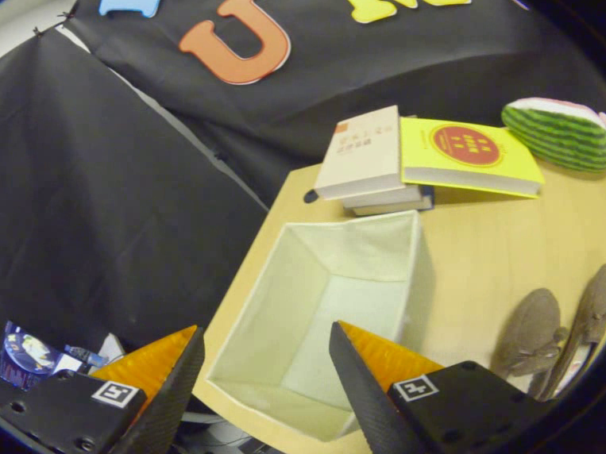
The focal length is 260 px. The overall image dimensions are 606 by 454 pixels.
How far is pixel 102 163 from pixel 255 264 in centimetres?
65.8

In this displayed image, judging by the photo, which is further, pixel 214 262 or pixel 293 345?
pixel 214 262

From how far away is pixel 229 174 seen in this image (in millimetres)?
984

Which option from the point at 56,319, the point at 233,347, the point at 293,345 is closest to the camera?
the point at 233,347

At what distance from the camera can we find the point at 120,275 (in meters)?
0.725

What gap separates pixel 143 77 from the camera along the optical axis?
68.3 cm

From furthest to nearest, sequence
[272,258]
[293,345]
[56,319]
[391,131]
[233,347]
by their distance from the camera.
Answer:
1. [56,319]
2. [391,131]
3. [293,345]
4. [272,258]
5. [233,347]

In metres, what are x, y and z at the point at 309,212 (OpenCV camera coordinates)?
(0.017, -0.044, 0.678)

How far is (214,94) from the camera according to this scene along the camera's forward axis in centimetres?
71.8

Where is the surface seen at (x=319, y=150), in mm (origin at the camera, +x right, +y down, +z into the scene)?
(59, -279, 800)

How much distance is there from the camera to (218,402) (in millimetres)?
364

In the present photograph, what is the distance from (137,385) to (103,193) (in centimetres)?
88.1

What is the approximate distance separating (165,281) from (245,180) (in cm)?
55.7

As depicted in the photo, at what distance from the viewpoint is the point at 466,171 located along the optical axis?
1.135 ft

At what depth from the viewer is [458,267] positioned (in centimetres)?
35.1

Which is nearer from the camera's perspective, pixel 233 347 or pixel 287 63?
pixel 233 347

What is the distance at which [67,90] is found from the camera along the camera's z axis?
1.719 feet

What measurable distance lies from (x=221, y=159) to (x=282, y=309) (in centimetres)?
81.7

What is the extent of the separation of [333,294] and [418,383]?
382mm

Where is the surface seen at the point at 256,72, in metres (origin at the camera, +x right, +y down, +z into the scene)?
(-0.113, -0.514, 0.621)

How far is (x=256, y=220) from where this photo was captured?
3.339 ft

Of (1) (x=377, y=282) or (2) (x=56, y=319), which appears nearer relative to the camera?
(1) (x=377, y=282)

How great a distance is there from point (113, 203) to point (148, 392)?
87.5 cm
